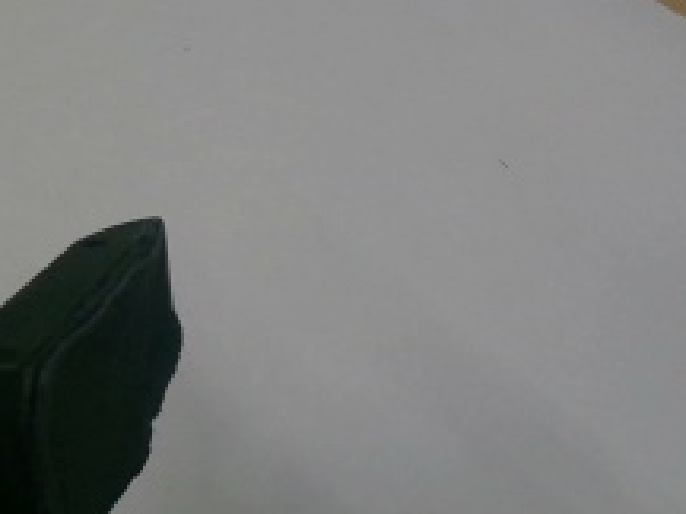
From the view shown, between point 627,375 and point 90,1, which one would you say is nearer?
point 627,375

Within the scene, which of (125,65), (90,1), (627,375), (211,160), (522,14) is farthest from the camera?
(522,14)

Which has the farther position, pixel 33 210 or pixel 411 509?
pixel 33 210

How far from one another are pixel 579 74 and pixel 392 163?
0.430 ft

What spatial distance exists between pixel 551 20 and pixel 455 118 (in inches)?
4.96

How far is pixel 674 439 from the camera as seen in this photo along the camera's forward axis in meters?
0.179

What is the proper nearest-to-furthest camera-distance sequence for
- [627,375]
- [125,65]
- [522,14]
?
[627,375] → [125,65] → [522,14]

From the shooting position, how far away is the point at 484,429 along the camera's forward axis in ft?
0.555

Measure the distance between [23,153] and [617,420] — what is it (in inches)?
6.97

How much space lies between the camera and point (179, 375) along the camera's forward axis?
161 millimetres

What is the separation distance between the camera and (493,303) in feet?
0.649

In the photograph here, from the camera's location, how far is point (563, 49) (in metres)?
0.323

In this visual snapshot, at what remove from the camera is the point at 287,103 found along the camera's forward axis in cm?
24.1

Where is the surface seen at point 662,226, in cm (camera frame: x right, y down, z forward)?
(11.5, -1.1, 24.2)

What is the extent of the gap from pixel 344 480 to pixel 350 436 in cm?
1.1

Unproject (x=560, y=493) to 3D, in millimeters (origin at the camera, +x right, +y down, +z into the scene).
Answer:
(51, 55, 162)

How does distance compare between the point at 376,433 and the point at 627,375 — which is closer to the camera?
the point at 376,433

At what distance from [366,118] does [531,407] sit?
119 millimetres

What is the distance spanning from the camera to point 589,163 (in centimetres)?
25.9

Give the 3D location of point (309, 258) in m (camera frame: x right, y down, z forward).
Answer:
(-0.009, 0.000, 0.194)

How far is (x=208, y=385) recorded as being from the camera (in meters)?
0.161

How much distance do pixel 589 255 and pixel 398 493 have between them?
4.32 inches

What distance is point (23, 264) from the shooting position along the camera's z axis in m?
0.172
